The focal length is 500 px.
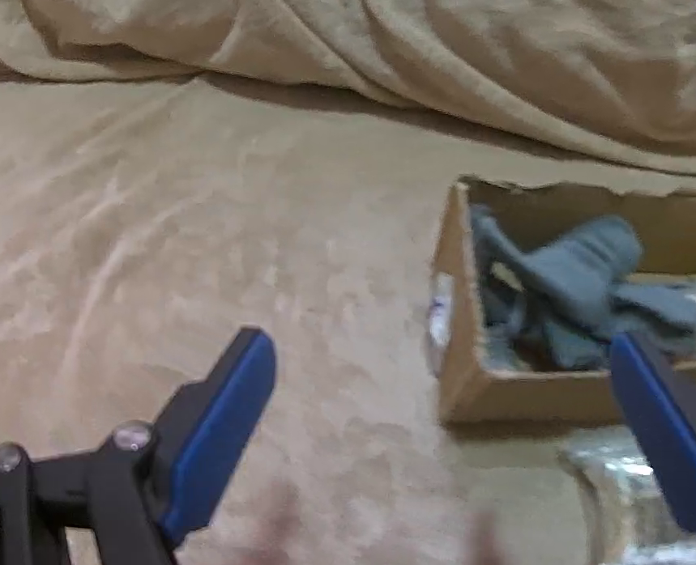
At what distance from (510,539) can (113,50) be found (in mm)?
524

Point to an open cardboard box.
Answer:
(604,393)

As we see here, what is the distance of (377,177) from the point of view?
36.5cm

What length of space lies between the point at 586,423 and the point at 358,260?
0.17 metres

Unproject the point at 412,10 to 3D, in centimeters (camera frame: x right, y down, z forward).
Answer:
(4.6, -21.4, 35.0)

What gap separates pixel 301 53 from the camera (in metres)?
0.37

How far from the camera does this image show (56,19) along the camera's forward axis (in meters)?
0.40

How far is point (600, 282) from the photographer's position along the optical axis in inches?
9.23

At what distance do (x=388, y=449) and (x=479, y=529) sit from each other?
6.0cm

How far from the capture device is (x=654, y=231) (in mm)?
281

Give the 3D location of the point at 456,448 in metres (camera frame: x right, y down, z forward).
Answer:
(0.052, 0.086, 0.240)

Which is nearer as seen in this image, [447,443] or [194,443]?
[194,443]

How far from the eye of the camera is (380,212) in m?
0.34

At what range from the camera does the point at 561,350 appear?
23.0 centimetres

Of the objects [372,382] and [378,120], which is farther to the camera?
[378,120]

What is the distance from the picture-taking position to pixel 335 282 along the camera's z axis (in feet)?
1.00

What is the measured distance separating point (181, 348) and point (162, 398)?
32 millimetres

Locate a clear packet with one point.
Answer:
[629,518]
